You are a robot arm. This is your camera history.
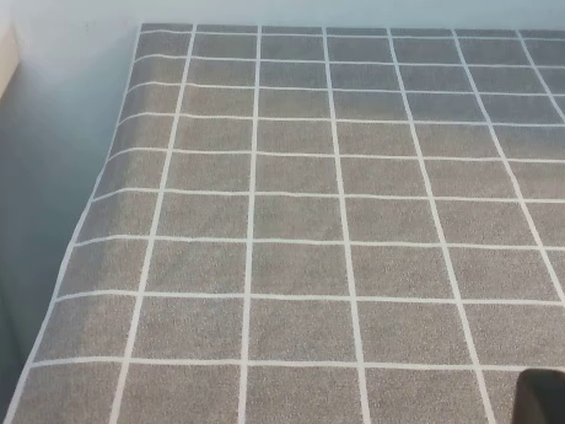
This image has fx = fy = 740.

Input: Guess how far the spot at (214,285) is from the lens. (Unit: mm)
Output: ~341 millimeters
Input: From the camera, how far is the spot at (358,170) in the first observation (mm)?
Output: ~423 millimeters
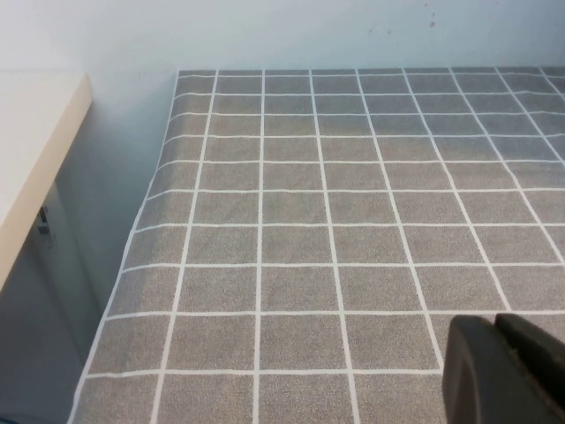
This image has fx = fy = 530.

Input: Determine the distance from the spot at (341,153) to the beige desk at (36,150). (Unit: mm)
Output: ~251 millimeters
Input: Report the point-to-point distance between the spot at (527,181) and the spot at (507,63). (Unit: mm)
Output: ~220 millimeters
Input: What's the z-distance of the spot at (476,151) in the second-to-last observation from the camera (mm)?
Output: ~444 millimeters
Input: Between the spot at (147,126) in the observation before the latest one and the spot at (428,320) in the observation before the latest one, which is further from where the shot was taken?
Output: the spot at (147,126) in the observation before the latest one
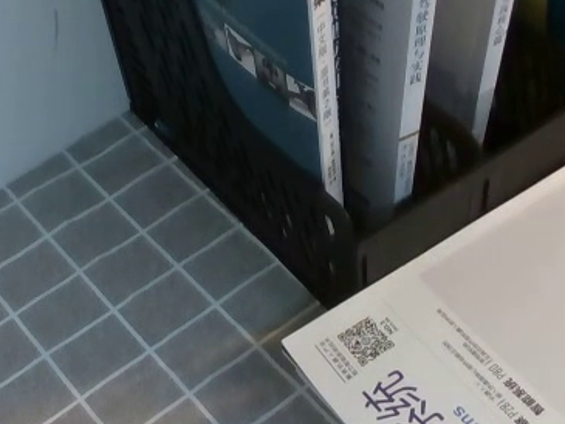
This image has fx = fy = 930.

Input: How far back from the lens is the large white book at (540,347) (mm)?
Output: ~471 millimeters
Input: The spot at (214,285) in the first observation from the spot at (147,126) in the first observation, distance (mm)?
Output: ~146 millimeters
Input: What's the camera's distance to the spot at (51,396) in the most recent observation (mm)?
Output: ~534 millimeters
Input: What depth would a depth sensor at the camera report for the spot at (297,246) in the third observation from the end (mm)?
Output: ~367 millimeters
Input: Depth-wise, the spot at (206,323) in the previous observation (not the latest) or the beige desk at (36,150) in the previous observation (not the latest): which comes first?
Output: the spot at (206,323) in the previous observation (not the latest)
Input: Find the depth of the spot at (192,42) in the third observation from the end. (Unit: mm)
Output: ~544 millimeters
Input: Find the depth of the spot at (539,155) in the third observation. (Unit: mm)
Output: ~525 millimeters
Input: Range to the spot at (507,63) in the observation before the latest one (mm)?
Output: ~576 millimeters
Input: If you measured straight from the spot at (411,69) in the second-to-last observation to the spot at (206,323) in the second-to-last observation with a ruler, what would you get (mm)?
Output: ~392 millimeters
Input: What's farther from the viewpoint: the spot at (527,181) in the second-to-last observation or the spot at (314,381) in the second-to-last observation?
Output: the spot at (527,181) in the second-to-last observation
